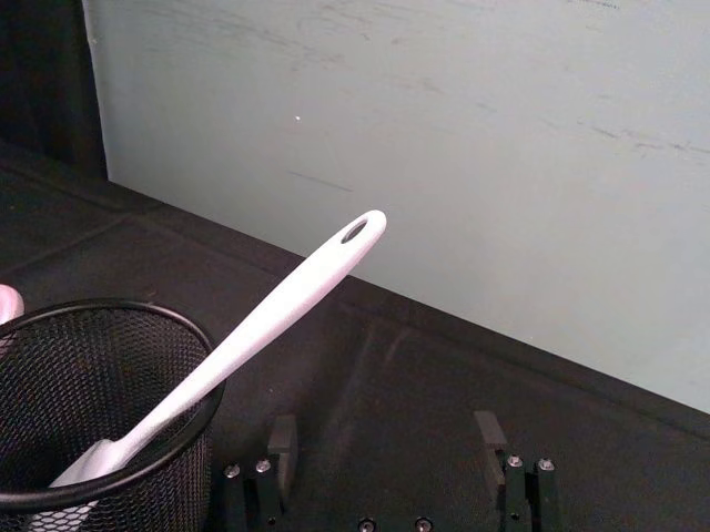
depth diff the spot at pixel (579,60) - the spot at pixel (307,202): -9.8 in
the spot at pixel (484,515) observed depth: 10.0 in
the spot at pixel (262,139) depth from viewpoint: 28.8 in
